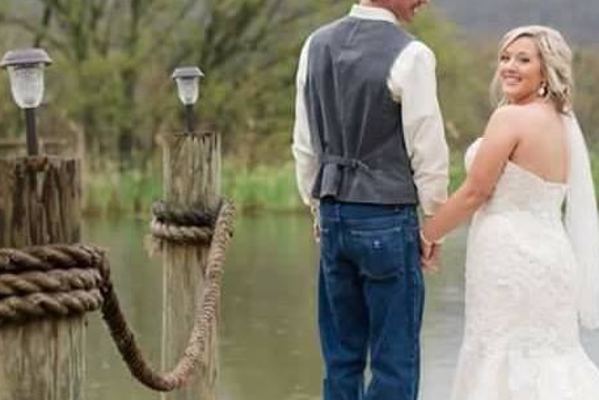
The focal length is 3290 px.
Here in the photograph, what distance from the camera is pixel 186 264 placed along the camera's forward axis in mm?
8557

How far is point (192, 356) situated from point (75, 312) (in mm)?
2467

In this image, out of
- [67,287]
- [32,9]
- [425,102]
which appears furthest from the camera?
[32,9]

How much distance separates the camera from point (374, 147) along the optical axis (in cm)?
854

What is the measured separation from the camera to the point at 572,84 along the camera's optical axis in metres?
8.95

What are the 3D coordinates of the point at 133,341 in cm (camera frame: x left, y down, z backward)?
(33, 28, -660)

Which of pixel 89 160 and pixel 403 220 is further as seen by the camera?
pixel 89 160

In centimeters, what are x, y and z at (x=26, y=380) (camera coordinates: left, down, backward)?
(45, 30, -548)

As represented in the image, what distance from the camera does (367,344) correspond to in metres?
9.05

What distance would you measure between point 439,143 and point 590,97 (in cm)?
4331

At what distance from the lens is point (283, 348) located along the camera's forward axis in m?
18.3

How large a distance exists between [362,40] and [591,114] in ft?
141

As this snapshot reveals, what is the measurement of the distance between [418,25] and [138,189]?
912 centimetres

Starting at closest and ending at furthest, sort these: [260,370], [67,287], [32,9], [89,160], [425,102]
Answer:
[67,287]
[425,102]
[260,370]
[89,160]
[32,9]

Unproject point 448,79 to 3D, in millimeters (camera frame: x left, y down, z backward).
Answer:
(-2038, -1646, -44942)

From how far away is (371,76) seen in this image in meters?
8.48

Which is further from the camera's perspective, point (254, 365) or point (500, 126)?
point (254, 365)

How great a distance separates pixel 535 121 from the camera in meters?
8.83

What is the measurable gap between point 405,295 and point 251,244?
69.7 ft

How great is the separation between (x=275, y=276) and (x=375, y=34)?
1639cm

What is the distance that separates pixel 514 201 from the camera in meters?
8.95

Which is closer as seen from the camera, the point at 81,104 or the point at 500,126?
the point at 500,126

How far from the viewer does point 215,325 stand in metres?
8.50
